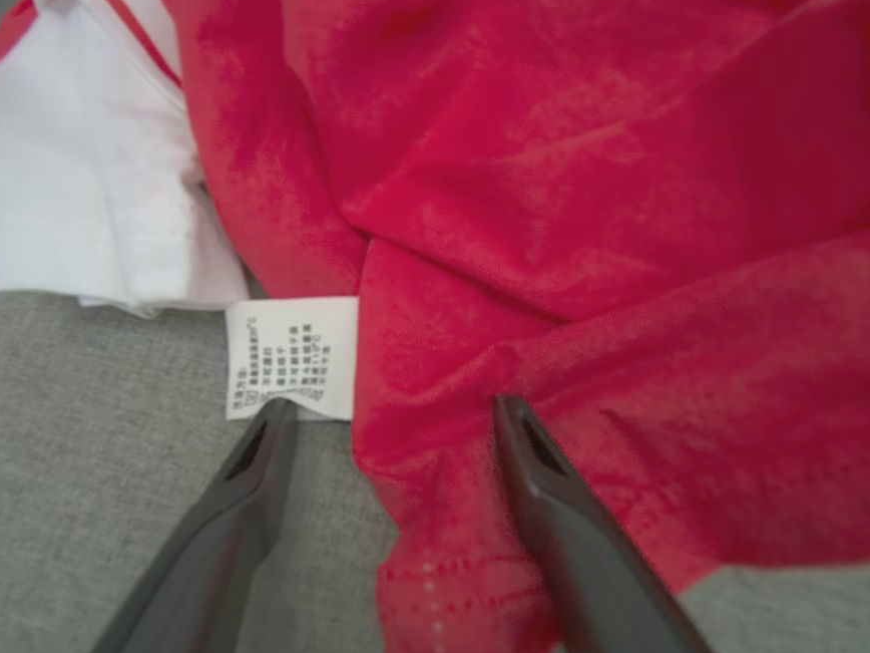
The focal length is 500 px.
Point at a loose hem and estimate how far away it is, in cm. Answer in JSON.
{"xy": [457, 604], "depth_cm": 8.2}
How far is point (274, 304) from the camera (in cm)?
10.5
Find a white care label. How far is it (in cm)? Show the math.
Position in the image: (292, 356)
Opposite edges: (291, 299), (291, 401)
Size in pixels = 401 − 299 = 102 px
Real size ≈ 2.2 cm
Depth = focal length × real size ÷ size in pixels = 500 × 2.2 ÷ 102 = 10.8 cm
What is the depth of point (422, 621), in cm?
8.2
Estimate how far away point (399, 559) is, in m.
0.09
